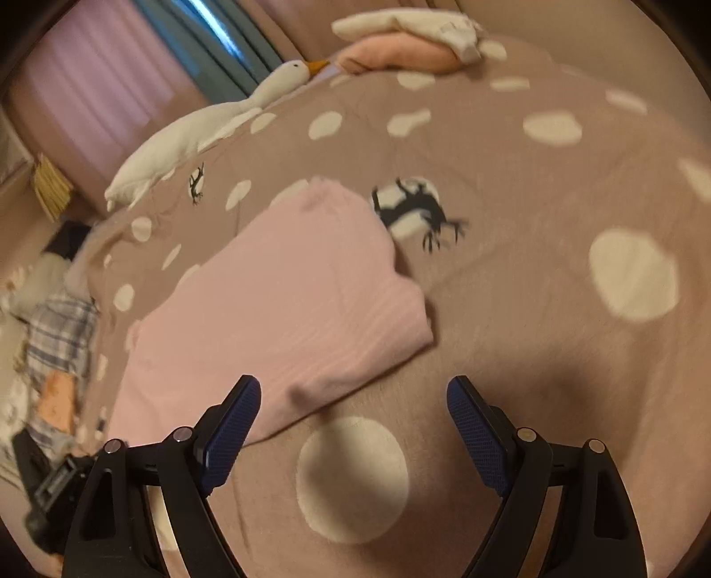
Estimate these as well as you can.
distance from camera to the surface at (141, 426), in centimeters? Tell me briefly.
The estimated depth of the surface at (141, 426) from the camera is 20.7 centimeters.
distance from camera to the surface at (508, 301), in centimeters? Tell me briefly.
The estimated depth of the surface at (508, 301) from the camera is 13.2 centimeters.
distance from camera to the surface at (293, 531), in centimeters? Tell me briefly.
The estimated depth of the surface at (293, 531) from the camera is 11.1 centimeters.
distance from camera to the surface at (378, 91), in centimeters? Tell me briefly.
The estimated depth of the surface at (378, 91) from the camera is 37.7 centimeters.
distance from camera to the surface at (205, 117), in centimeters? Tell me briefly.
The estimated depth of the surface at (205, 117) from the camera is 58.5 centimeters.
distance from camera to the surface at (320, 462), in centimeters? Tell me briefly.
The estimated depth of the surface at (320, 462) from the camera is 13.1 centimeters.
